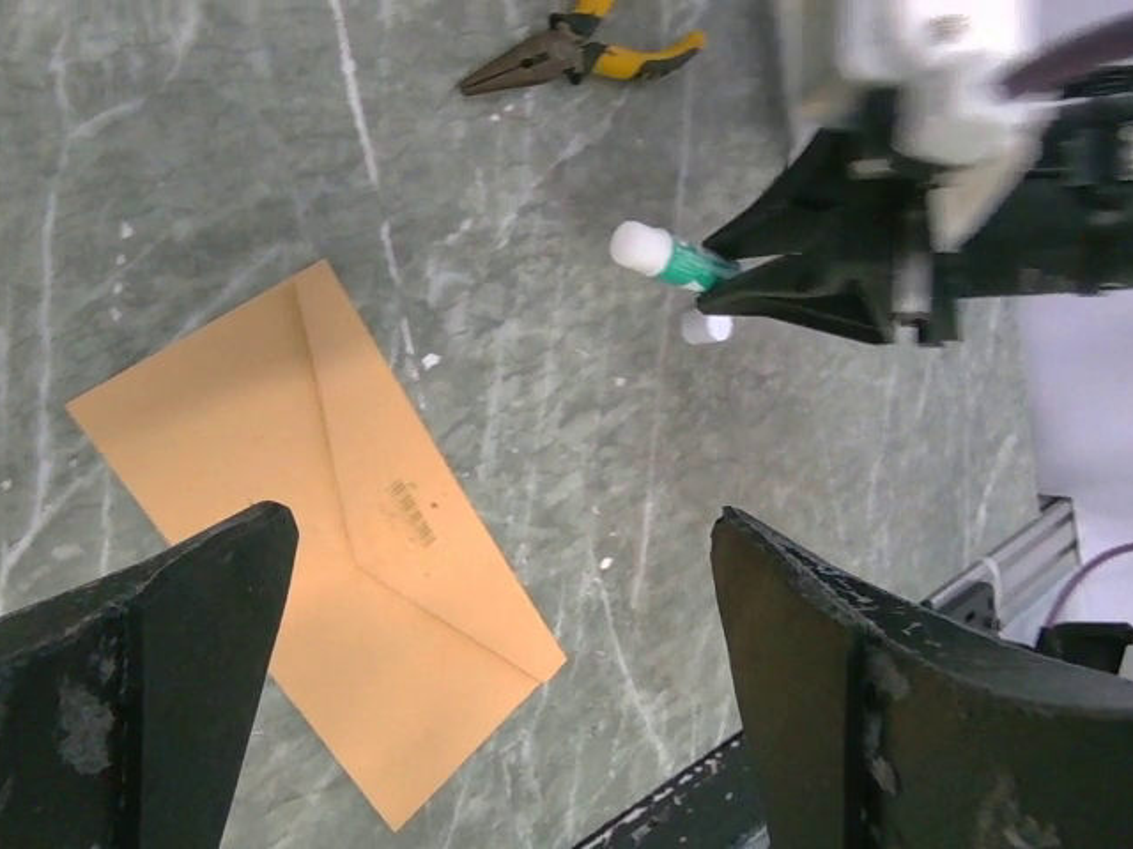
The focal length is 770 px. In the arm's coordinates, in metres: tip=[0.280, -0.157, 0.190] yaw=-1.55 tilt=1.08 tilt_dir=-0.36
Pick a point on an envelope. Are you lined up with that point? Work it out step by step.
Envelope: at (264, 414)
Where the gripper would land, going straight down: (247, 498)
Offset right in the picture ≈ 0.005 m
Offset up in the picture ≈ 0.032 m
Picture right, in the arm's axes = (cos(yaw), sin(yaw)) = (cos(-1.55), sin(-1.55)) = (0.021, -1.000)
Picture up, in the arm's axes = (-sin(yaw), cos(yaw)) = (1.000, 0.021)
Move = offset right × picture right + offset up × picture up = 0.005 × (0.021, -1.000) + 0.032 × (1.000, 0.021) = (0.032, -0.004) m
Target = tip + move = (0.280, -0.157) + (0.032, -0.004) = (0.312, -0.161) m
Distance to move = √(0.032² + (-0.004)²) = 0.032 m
Lined up (within 0.02 m)? 0.032 ≥ 0.02, so no
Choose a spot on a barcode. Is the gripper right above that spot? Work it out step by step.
Barcode: at (399, 487)
Where the gripper would land, going straight down: (247, 498)
Offset right in the picture ≈ 0.063 m
Offset up in the picture ≈ 0.005 m
Picture right, in the arm's axes = (cos(yaw), sin(yaw)) = (cos(-1.55), sin(-1.55)) = (0.021, -1.000)
Picture up, in the arm's axes = (-sin(yaw), cos(yaw)) = (1.000, 0.021)
Move = offset right × picture right + offset up × picture up = 0.063 × (0.021, -1.000) + 0.005 × (1.000, 0.021) = (0.006, -0.063) m
Target = tip + move = (0.280, -0.157) + (0.006, -0.063) = (0.286, -0.220) m
Distance to move = √(0.006² + (-0.063)²) = 0.063 m
Lined up (within 0.02 m)? 0.063 ≥ 0.02, so no
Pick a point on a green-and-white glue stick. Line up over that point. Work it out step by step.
Green-and-white glue stick: at (655, 255)
Where the gripper would land, going straight down: (247, 498)
Offset right in the picture ≈ 0.128 m
Offset up in the picture ≈ 0.097 m
Picture right, in the arm's axes = (cos(yaw), sin(yaw)) = (cos(-1.55), sin(-1.55)) = (0.021, -1.000)
Picture up, in the arm's axes = (-sin(yaw), cos(yaw)) = (1.000, 0.021)
Move = offset right × picture right + offset up × picture up = 0.128 × (0.021, -1.000) + 0.097 × (1.000, 0.021) = (0.100, -0.126) m
Target = tip + move = (0.280, -0.157) + (0.100, -0.126) = (0.380, -0.283) m
Distance to move = √(0.100² + (-0.126)²) = 0.161 m
Lined up before moving (within 0.02 m)? 0.161 ≥ 0.02, so no
